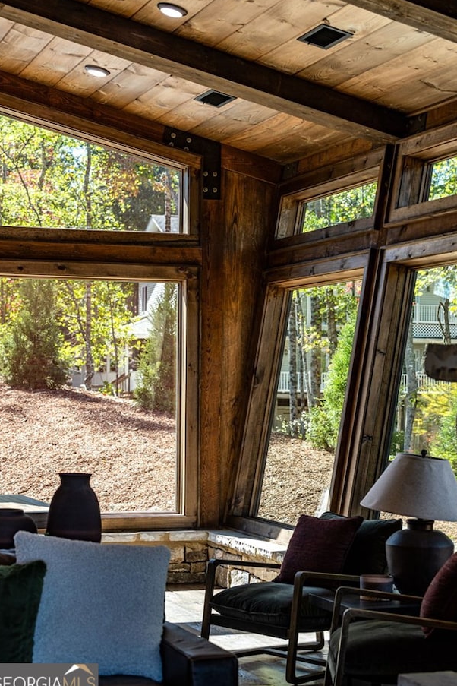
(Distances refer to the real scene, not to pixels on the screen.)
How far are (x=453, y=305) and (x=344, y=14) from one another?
1.80 metres

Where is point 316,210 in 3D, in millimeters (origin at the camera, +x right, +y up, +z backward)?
(664, 1000, -6848)

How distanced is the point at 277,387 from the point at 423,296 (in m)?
1.76

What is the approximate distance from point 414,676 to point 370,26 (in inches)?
129

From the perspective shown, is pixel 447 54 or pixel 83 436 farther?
pixel 83 436

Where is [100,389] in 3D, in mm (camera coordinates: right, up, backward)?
(-983, -356, -6976)

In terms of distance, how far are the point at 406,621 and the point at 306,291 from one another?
361 cm

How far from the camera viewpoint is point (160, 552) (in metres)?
3.11

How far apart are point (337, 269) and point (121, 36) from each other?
6.98 ft

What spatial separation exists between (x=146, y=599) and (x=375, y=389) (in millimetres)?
3084

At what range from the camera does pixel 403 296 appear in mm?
5817

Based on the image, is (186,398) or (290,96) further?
(186,398)

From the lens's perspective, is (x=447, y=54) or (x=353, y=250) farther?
(x=353, y=250)

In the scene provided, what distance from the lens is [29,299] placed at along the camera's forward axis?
22.6ft

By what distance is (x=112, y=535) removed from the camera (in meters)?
6.73

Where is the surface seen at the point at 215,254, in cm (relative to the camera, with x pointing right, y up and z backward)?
(-10, 70, -715)

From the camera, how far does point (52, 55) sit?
612 cm

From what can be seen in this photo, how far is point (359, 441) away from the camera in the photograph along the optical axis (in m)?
5.82

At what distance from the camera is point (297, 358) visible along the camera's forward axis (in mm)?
6835

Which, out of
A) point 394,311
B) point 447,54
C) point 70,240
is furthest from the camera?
point 70,240

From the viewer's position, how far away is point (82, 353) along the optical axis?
22.8 feet

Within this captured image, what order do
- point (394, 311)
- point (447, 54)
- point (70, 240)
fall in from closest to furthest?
point (447, 54) → point (394, 311) → point (70, 240)

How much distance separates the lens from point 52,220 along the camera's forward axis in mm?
6892
